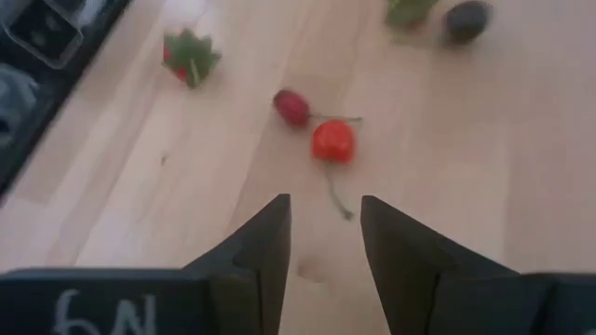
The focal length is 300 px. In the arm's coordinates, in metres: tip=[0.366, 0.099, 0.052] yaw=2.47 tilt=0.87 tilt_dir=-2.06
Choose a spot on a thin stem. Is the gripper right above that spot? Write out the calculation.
Thin stem: at (346, 213)
Going straight down, the gripper lands at: (339, 251)
Error right in the picture ≈ 0.006 m
Error up in the picture ≈ 0.020 m
Picture right, in the arm's axes = (cos(yaw), sin(yaw)) = (cos(2.47), sin(2.47)) = (-0.783, 0.622)
Picture up, in the arm's axes = (-sin(yaw), cos(yaw)) = (-0.622, -0.783)
Move = error right · picture right + error up · picture up = 0.006 · (-0.783, 0.622) + 0.020 · (-0.622, -0.783) = (-0.017, -0.012) m
Target = tip + move = (0.366, 0.099) + (-0.017, -0.012) = (0.349, 0.087) m
Distance to move = √((-0.017)² + (-0.012)²) = 0.021 m
Lined up (within 0.02 m)? 0.021 ≥ 0.02, so no
